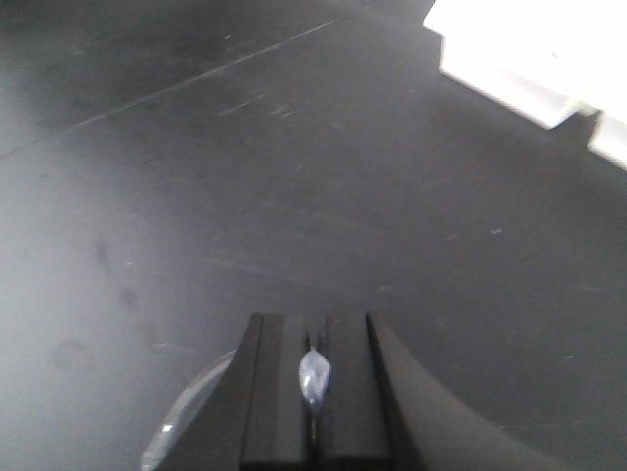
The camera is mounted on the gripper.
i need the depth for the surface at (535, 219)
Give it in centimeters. 37 cm.
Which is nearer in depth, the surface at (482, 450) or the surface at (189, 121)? The surface at (482, 450).
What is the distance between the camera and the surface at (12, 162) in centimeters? 42 cm.
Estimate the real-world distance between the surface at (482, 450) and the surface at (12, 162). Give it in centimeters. 46 cm.
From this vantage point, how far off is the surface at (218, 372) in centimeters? 28 cm.
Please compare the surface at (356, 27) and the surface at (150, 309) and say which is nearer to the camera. The surface at (150, 309).
